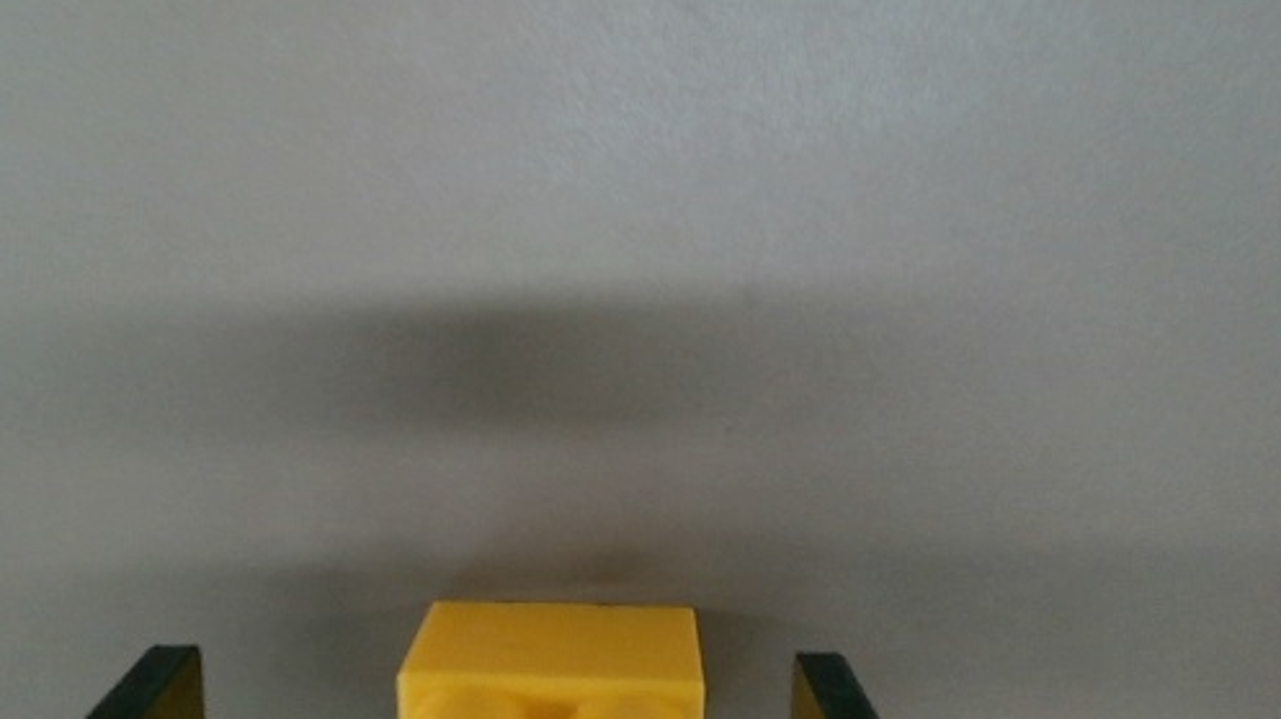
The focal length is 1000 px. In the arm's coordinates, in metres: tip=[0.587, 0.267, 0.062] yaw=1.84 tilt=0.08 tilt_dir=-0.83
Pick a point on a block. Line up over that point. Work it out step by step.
Block: at (537, 707)
Spot straight below the gripper: (542, 524)
Error right in the picture ≈ 0.003 m
Error up in the picture ≈ -0.025 m
Picture right, in the arm's axes = (cos(yaw), sin(yaw)) = (cos(1.84), sin(1.84)) = (-0.266, 0.964)
Picture up, in the arm's axes = (-sin(yaw), cos(yaw)) = (-0.964, -0.266)
Move = error right · picture right + error up · picture up = 0.003 · (-0.266, 0.964) + (-0.025) · (-0.964, -0.266) = (0.023, 0.010) m
New position = tip + move = (0.587, 0.267) + (0.023, 0.010) = (0.610, 0.277) m
Distance to move = √(0.023² + 0.010²) = 0.025 m
Already lined up (within 0.02 m)? 0.025 ≥ 0.02, so no
